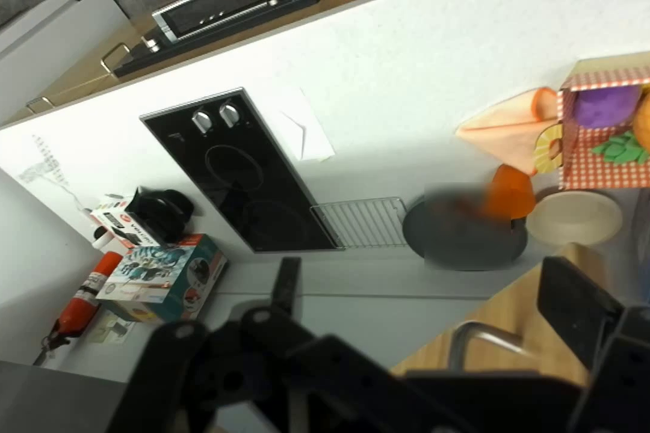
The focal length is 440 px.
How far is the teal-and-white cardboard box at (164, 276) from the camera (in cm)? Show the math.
True span ≈ 29.6 cm
Edge pixels: (137, 321), (190, 235)
Span in pixels = √((190 − 137)² + (321 − 235)²) = 101 px
Distance from the camera = focal length × true span / span in pixels = 440 × 29.6 / 101 = 129.0 cm
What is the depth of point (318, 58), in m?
0.75
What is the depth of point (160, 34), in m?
1.22
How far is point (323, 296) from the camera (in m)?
1.18
